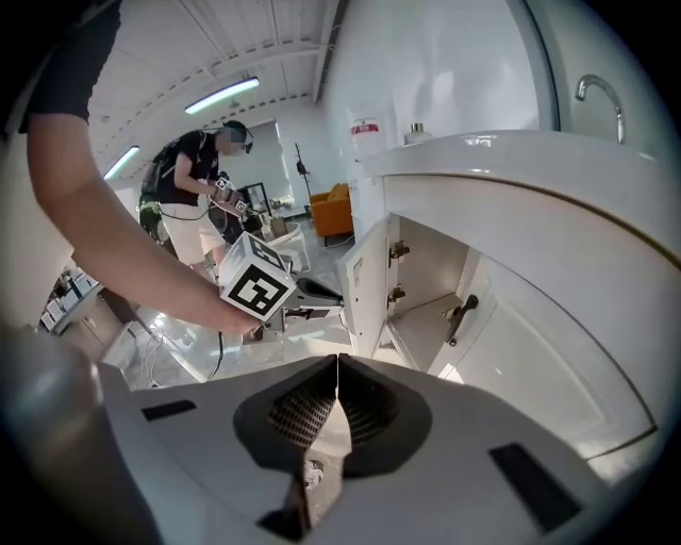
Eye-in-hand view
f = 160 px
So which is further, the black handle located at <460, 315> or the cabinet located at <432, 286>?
the cabinet
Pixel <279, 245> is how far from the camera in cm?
114.1cm
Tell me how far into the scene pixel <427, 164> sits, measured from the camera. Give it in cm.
18.7cm
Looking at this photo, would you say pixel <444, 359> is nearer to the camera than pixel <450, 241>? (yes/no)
yes
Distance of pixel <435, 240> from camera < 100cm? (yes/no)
yes
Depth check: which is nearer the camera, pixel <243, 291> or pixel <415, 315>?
pixel <243, 291>
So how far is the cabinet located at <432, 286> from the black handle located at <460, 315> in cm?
45.8cm
